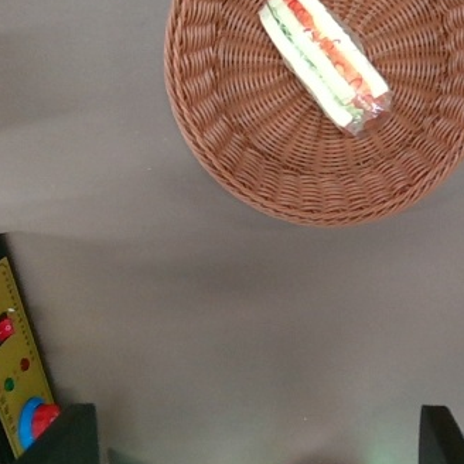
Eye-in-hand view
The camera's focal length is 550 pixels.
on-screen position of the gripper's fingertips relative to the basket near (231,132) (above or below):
below
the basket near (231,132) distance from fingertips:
40.6 centimetres
